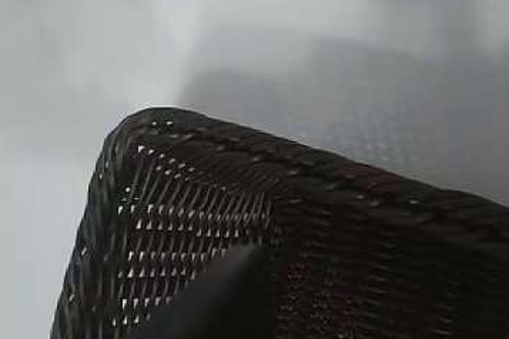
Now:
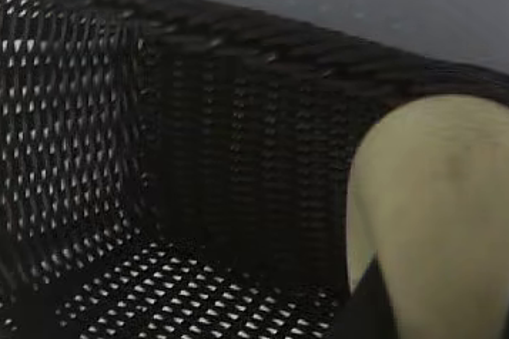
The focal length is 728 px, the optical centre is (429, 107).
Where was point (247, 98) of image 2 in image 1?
[371, 287]
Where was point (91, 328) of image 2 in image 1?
out of view
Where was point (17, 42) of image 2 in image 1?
[170, 207]
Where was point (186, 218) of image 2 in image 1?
out of view
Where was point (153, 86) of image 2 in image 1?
[273, 266]
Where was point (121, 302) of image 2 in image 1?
out of view
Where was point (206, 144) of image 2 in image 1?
[318, 330]
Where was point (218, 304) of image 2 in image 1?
out of view
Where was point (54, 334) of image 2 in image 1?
out of view
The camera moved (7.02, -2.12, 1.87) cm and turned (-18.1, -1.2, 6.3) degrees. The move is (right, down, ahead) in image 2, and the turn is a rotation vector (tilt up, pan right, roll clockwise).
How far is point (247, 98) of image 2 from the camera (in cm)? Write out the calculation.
Same point in image 1: (371, 287)
Lens distortion: small
With the camera's turn undone = (371, 287) rotated by (18.1, 1.2, -6.3) degrees = (395, 58)
Shift in x = 395 - 247 = 148 px
Pixels from centre = 395 - 429 = -34 px
Depth = (focal length · move right - pixels from centre · move ahead) / shift = (728 · 7.02 - (-34) · 1.87) / 148 = (5110.56 - (-63.58)) / 148 = 5174.14 / 148 = 35.0 cm
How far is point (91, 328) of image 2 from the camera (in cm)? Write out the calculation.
Same point in image 1: out of view, so can't triangulate
Depth by eye ≈ 34.3 cm
